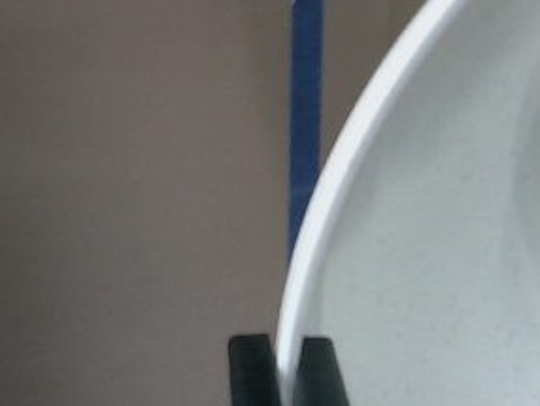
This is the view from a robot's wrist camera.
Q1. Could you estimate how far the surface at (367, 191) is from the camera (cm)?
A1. 15.2 cm

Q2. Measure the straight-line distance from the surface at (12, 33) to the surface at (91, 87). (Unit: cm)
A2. 2.6 cm

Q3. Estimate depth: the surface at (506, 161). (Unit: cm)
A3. 16.7 cm

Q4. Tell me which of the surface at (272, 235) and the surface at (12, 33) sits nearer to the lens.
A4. The surface at (12, 33)

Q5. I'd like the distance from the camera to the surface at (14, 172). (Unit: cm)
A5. 23.9 cm

